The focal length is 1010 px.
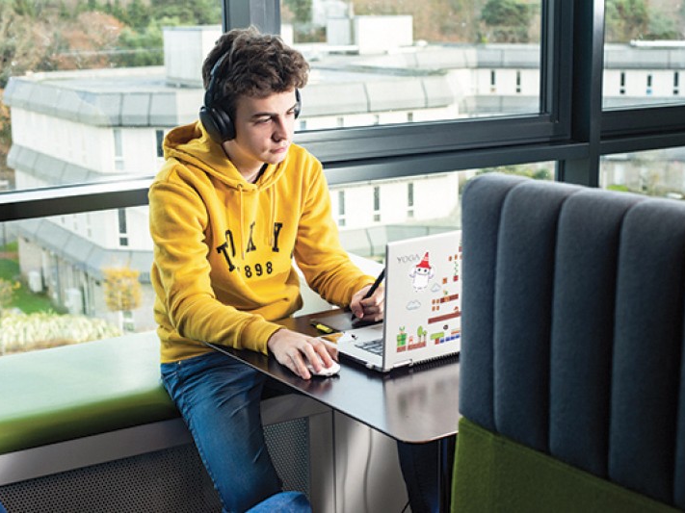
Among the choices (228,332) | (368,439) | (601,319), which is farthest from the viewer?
(368,439)

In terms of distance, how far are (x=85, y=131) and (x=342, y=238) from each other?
863 millimetres

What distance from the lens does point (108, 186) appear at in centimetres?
265

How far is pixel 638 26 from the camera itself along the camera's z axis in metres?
3.54

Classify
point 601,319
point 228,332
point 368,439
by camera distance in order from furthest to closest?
point 368,439
point 228,332
point 601,319

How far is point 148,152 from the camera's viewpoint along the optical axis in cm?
272

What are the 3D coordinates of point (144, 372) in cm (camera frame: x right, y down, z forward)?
(-47, 27, 239)

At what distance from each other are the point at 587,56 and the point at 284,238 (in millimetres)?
1460

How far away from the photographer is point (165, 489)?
231cm

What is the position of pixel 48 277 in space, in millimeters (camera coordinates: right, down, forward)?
(-770, 56, 2663)

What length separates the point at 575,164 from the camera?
3.40 meters

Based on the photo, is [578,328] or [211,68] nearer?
[578,328]

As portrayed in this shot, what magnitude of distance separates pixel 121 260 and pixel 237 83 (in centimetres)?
82

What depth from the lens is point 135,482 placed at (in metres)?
2.27

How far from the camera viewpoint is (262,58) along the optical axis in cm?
214

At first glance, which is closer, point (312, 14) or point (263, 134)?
point (263, 134)

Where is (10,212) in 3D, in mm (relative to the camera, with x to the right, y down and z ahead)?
(-814, -109, 2489)

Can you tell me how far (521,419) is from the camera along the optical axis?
1440 millimetres

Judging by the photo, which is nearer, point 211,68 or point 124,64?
point 211,68

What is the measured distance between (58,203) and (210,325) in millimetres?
708

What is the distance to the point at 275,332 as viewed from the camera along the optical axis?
200 cm

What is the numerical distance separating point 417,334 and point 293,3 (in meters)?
1.31

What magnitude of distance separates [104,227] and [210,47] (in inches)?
22.3
